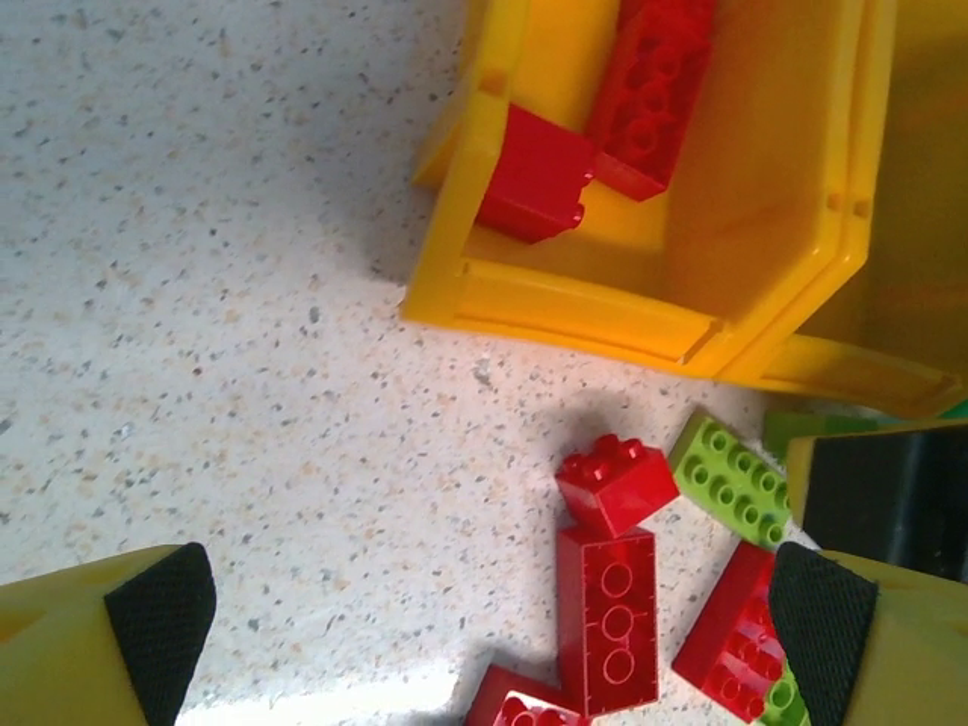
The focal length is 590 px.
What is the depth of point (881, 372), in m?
0.23
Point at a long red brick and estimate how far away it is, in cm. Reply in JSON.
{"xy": [608, 617], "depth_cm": 21.6}
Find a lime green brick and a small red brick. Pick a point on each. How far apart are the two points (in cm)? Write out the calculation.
Lime green brick: at (729, 481), depth ≈ 24.7 cm
Small red brick: at (617, 481), depth ≈ 20.5 cm
Gap across the image ≈ 5.8 cm
Depth gap = 24.7 - 20.5 = 4.2 cm
Distance = √(gap across the image² + depth gap²) = √(5.8² + 4.2²) = 7.2 cm
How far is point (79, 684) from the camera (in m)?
0.07
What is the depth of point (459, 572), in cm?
21.8
